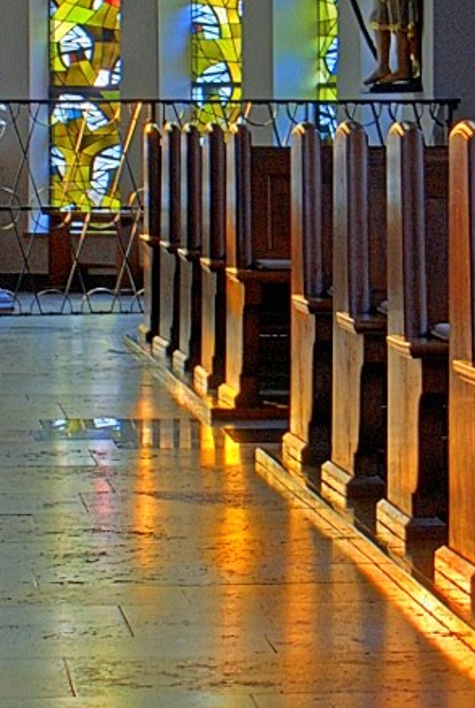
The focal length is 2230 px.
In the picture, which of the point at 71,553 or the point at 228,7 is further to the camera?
the point at 228,7

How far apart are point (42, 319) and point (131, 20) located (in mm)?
5235

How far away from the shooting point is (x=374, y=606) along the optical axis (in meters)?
5.02

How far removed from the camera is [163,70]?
18.2m

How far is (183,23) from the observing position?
722 inches

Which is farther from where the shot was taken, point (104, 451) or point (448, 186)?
point (104, 451)

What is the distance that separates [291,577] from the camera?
5369 millimetres

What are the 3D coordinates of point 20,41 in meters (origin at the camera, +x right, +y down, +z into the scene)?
(-1.78, -2.56, 18.36)

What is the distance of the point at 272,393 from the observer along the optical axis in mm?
8912

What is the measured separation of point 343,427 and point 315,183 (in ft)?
3.21

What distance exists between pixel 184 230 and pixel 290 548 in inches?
197

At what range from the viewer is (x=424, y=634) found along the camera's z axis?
4729 mm

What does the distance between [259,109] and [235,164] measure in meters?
9.16

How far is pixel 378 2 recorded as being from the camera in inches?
596

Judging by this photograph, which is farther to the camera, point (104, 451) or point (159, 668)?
point (104, 451)

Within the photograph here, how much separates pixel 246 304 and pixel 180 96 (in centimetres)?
974

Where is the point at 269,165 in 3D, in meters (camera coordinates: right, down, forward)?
(0.13, -0.77, 9.12)

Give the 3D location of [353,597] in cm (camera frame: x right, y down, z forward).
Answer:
(27, 56, 513)

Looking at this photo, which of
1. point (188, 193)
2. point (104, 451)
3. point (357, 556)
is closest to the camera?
point (357, 556)

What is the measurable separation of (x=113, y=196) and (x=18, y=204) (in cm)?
78

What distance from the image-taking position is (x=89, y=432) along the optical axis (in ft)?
27.0

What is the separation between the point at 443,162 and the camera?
636cm

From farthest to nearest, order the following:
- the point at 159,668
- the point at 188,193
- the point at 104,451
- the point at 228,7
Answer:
the point at 228,7, the point at 188,193, the point at 104,451, the point at 159,668
